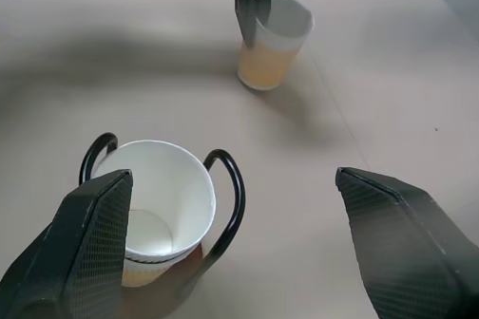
**Question:** Please tell me how long the cup at x=268, y=50 is. (in m) Just the number.
**Answer:** 0.104

**Question:** the depth at the cup at x=268, y=50 (m)? Just the number.
**Answer:** 0.377

